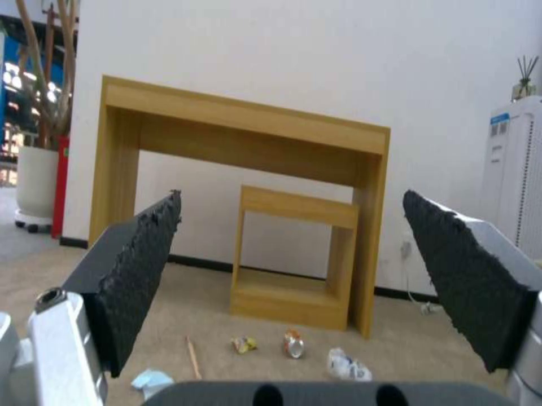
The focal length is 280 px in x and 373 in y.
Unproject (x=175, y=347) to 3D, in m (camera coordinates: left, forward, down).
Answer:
(0.347, 0.973, 0.395)

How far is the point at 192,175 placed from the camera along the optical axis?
1.86 meters

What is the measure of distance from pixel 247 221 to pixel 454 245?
1.79m

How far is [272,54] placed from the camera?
1.81 meters

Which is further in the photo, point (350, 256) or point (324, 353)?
point (350, 256)

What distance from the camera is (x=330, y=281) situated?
1.55m

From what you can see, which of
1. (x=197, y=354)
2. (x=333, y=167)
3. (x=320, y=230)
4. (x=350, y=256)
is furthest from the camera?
(x=320, y=230)

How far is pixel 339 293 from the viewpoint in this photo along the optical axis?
137.5 cm

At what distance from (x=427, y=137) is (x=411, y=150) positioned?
130 mm

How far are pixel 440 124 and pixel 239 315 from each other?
1.70m

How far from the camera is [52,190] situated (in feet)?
6.42

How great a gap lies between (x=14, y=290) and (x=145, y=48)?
1.25m

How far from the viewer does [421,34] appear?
6.096ft

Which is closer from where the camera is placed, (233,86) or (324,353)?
(324,353)

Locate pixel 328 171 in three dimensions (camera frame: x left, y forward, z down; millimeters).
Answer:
(-336, 1586, -136)

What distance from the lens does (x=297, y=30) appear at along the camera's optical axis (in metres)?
1.81

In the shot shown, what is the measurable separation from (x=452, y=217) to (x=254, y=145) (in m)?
1.50

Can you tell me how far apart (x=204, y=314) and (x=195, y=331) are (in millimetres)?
141

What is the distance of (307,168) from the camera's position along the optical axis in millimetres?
1580

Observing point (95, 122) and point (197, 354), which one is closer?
point (197, 354)

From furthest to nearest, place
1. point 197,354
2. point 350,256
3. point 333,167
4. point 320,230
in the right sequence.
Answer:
point 320,230, point 333,167, point 350,256, point 197,354

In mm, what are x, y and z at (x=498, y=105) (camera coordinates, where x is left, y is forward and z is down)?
(-1630, 1921, -525)

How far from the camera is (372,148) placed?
1274mm
